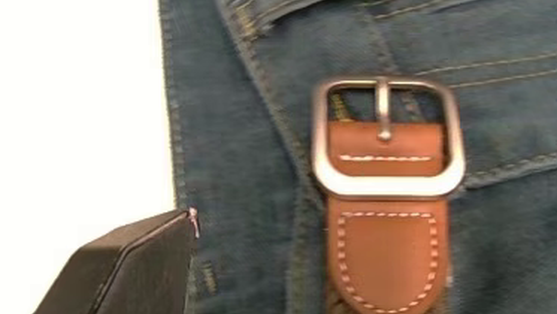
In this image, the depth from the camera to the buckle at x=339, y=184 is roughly 14.6 centimeters.
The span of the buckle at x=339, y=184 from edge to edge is 4.1 centimeters.
